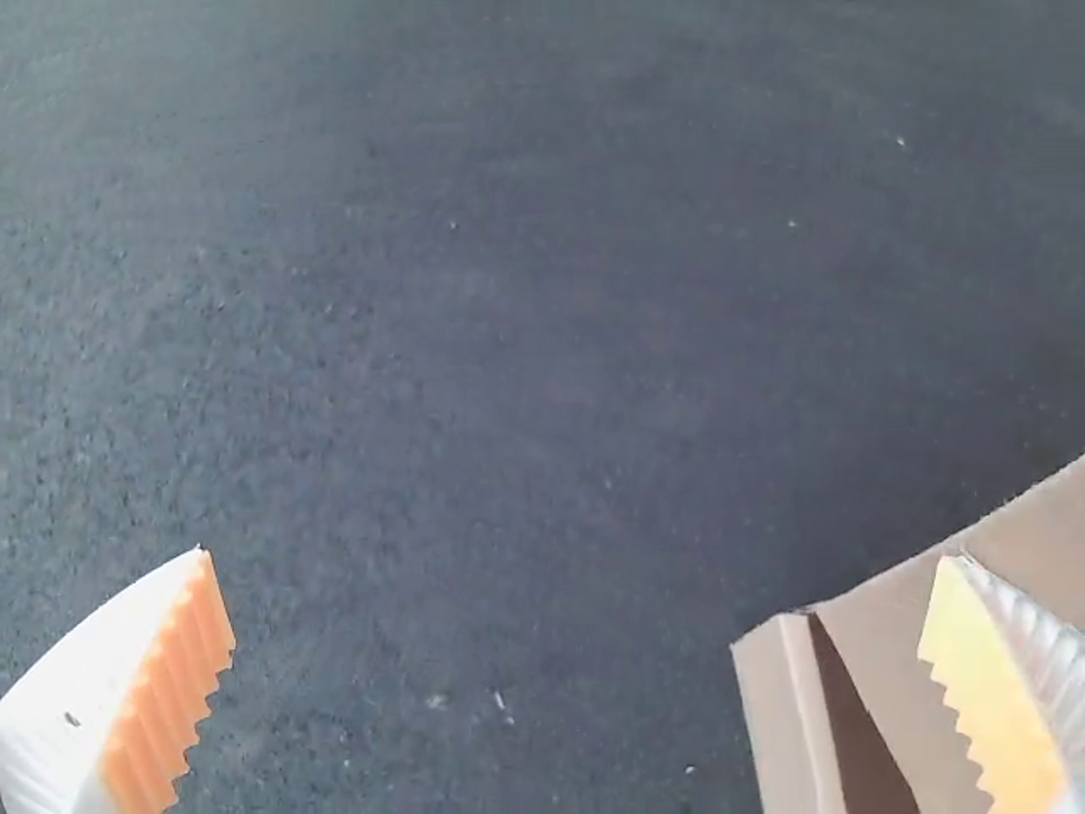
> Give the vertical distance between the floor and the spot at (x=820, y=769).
Roughly 3.5 inches
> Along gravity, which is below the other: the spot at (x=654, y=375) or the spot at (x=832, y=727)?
The spot at (x=654, y=375)
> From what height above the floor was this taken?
Roughly 11.1 inches
